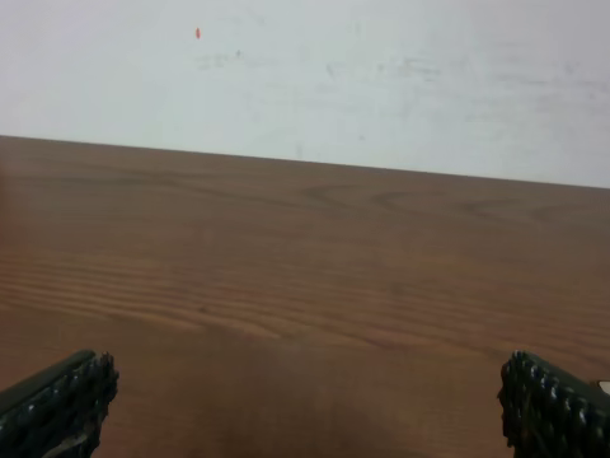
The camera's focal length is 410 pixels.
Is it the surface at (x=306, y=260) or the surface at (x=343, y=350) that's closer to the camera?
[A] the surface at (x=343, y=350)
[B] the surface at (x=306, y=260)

A

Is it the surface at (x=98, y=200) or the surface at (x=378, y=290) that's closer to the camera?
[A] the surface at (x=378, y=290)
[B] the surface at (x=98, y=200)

A

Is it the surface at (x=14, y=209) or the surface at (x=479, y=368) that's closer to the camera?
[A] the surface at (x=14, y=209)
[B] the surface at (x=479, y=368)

B

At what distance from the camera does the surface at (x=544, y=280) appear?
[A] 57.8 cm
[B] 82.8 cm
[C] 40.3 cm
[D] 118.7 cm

C

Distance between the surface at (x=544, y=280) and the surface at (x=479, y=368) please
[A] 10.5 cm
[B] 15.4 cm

B

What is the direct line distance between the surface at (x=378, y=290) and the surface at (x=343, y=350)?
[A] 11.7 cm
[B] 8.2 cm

B

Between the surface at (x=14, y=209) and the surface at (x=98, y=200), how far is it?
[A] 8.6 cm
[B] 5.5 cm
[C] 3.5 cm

A

